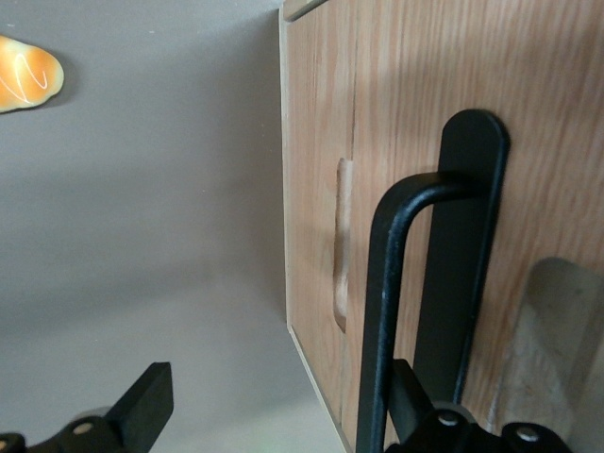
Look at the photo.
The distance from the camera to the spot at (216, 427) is 46.1 cm.
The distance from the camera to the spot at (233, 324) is 41.5 cm.
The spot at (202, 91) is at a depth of 32.5 cm.
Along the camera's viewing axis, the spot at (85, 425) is 10.1 cm out.
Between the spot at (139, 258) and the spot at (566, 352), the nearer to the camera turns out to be the spot at (566, 352).
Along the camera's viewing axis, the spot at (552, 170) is 9.6 cm out.
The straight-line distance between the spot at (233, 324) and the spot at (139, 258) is 12.7 cm.
